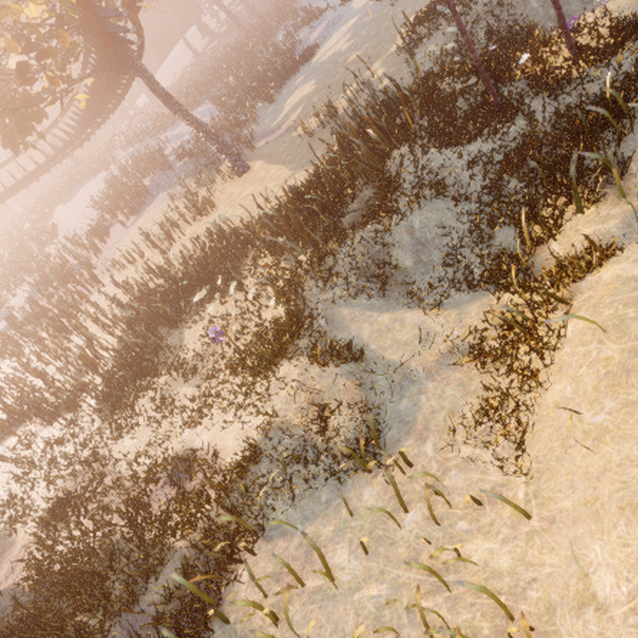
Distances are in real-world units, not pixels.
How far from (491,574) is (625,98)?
10.3 metres

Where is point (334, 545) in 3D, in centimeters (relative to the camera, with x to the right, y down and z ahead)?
(27, 389, 745)

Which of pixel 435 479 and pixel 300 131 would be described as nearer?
pixel 435 479

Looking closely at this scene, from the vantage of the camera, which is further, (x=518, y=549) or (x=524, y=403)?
(x=524, y=403)

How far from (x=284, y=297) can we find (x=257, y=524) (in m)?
6.26

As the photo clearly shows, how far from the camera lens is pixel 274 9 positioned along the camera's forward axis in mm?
56959

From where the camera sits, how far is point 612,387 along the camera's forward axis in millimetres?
6478

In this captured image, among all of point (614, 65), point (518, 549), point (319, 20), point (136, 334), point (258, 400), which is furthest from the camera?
point (319, 20)

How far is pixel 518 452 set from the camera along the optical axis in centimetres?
720

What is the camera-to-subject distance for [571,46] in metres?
12.8

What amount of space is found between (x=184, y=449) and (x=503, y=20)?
57.6ft

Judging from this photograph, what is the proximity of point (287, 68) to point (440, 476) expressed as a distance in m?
30.9

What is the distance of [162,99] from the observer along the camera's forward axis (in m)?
22.1

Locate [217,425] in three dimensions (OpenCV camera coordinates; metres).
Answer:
(-2.48, 2.64, 11.01)

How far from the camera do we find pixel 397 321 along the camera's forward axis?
10624 millimetres

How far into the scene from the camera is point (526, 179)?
11.5 meters

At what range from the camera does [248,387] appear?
1057 centimetres

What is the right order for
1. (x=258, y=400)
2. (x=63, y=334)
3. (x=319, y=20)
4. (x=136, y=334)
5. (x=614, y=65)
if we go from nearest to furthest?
1. (x=258, y=400)
2. (x=614, y=65)
3. (x=136, y=334)
4. (x=63, y=334)
5. (x=319, y=20)

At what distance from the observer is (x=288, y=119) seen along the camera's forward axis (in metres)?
26.2

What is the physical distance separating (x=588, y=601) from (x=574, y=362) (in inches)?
138

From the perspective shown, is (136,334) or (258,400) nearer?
(258,400)

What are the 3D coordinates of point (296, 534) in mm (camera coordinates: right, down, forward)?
(-409, 3866, 7832)

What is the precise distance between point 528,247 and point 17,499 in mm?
14788
